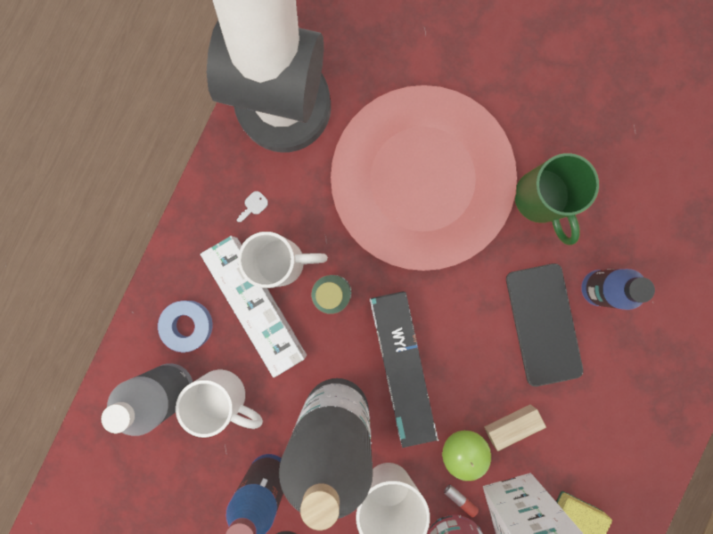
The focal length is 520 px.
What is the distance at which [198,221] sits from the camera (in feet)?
2.391

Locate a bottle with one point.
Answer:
(256, 497)

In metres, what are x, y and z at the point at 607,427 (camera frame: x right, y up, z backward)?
(0.345, -0.221, -0.720)

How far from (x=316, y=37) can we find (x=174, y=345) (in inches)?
17.02

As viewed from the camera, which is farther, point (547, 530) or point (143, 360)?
point (143, 360)

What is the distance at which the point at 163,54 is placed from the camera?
146.0 cm

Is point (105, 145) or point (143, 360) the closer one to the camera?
point (143, 360)

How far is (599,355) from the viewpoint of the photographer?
722 millimetres

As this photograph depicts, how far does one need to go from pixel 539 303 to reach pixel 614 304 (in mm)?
97

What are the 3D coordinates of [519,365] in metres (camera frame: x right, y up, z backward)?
(0.224, -0.136, -0.723)

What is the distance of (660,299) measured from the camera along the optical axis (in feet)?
2.372

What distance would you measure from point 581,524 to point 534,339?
0.248 m

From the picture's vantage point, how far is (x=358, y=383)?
0.723 metres

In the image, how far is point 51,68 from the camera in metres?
1.461

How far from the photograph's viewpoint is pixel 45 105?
145.9cm

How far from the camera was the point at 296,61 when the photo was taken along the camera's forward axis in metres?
0.548

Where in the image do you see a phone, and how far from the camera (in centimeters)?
(544,325), 71.5 centimeters

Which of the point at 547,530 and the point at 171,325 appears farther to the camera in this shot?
the point at 171,325

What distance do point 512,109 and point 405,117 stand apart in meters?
0.149
